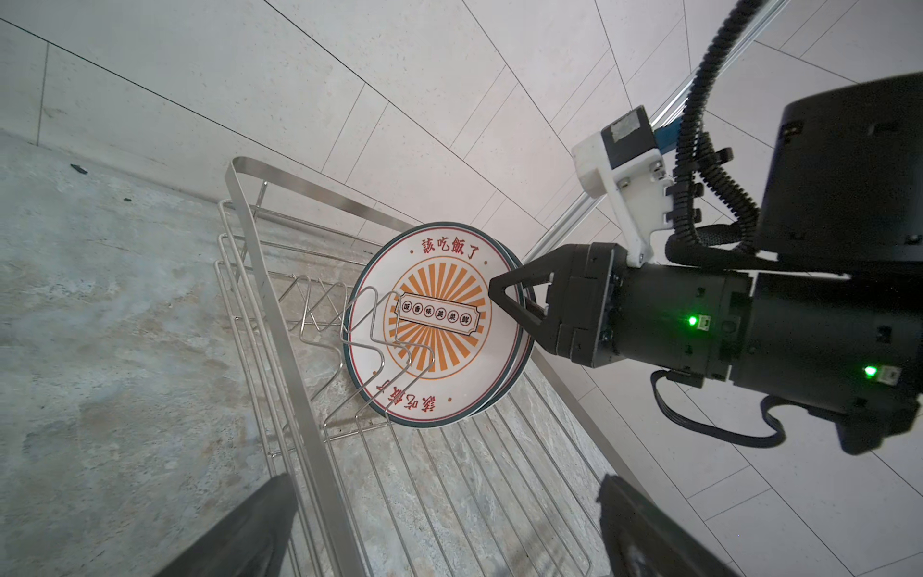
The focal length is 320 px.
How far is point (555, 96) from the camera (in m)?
0.54
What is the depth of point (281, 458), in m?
0.23
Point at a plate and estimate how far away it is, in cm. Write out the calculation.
Position in the image: (430, 273)
Edges: (415, 227), (447, 423)
Size in the image = √((447 - 415)² + (423 - 227)²) = 199 px
Real size ≈ 18.3 cm
Distance from the camera = focal length × real size / size in the image = 320 × 18.3 / 199 = 29.4 cm
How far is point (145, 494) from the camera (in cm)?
17.5
